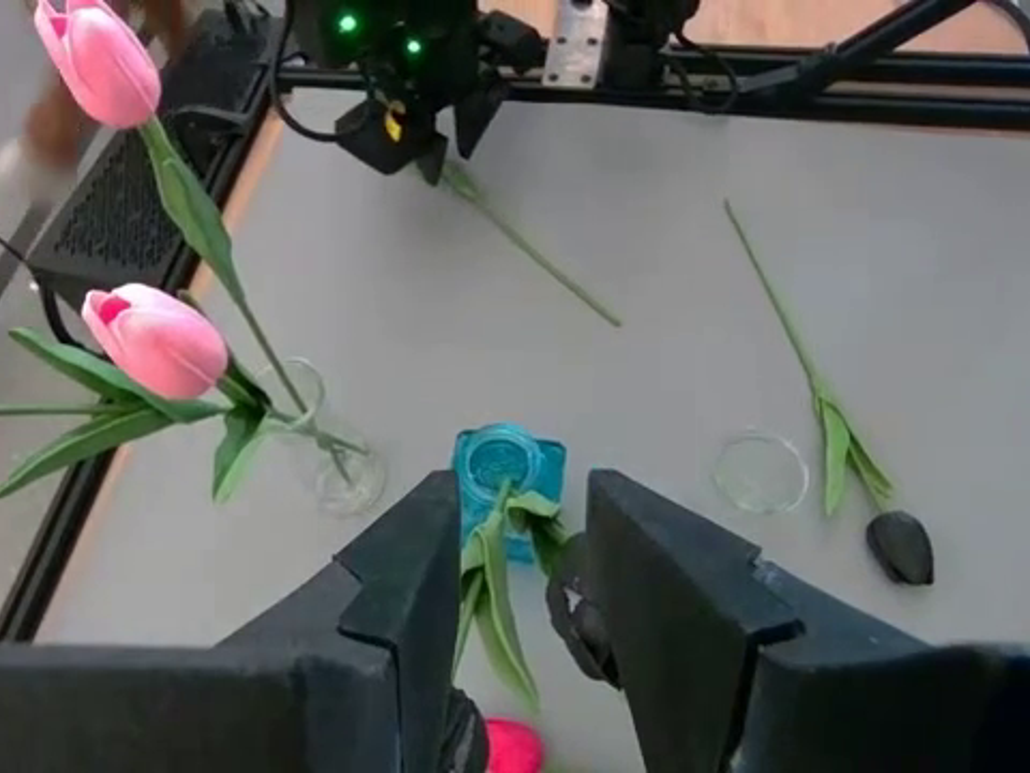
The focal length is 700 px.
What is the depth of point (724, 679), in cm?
6.3
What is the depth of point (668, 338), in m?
0.540
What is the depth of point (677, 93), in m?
0.638
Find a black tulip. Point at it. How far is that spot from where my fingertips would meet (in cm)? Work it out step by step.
Where the fingertips would meet: at (524, 515), depth: about 11.0 cm
Black tulip: at (895, 535), depth: about 43.5 cm
Ahead = object depth - fingertip depth = 43.5 - 11.0 = 32.5 cm
Right of the fingertips: about 26.5 cm
Down from the fingertips: about 7.0 cm
Distance = sqrt(ahead^2 + right^2 + down^2) = sqrt(32.5^2 + 26.5^2 + 7.0^2) = 42.5 cm
